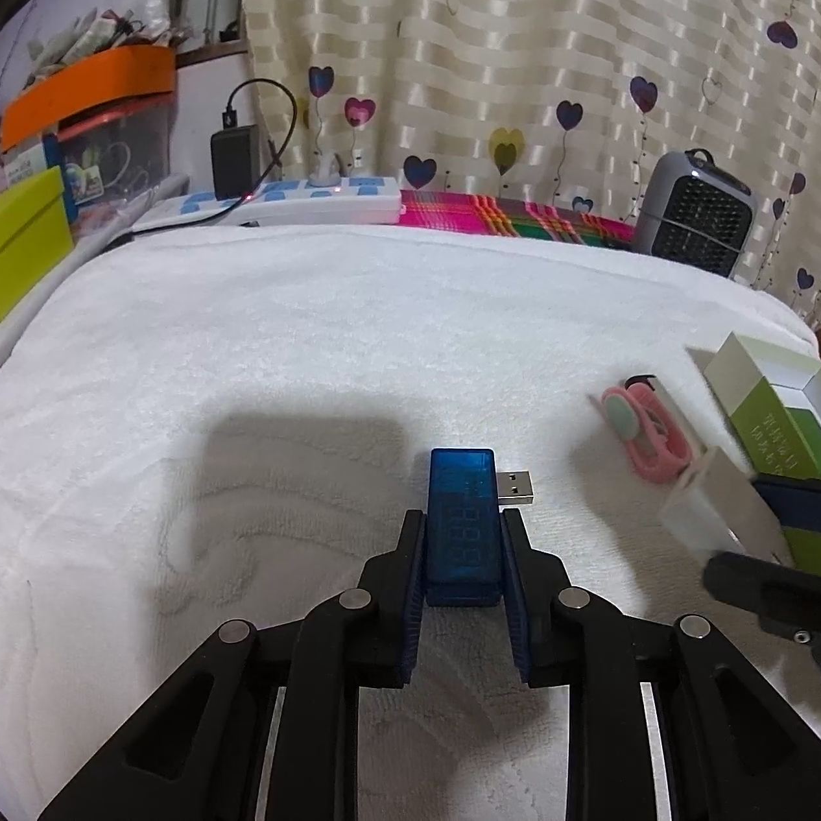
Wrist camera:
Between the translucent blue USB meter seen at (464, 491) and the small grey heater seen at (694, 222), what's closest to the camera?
translucent blue USB meter
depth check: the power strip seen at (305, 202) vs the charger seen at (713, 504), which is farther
power strip
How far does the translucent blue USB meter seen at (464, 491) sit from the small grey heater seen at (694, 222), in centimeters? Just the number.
34.6
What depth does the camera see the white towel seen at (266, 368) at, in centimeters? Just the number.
16.1
